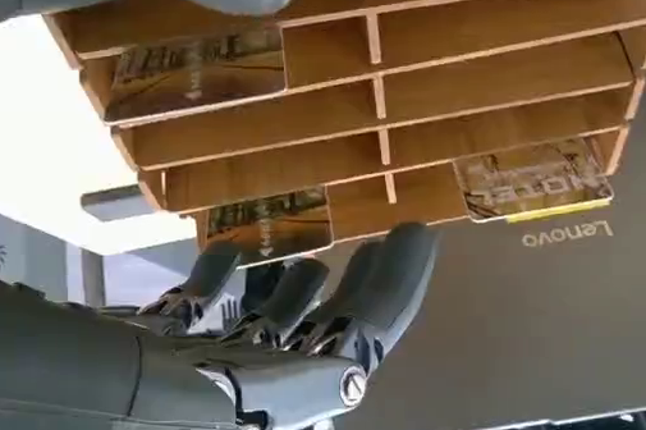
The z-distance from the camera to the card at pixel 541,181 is 0.219 metres.
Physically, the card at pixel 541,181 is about 0.053 metres in length.
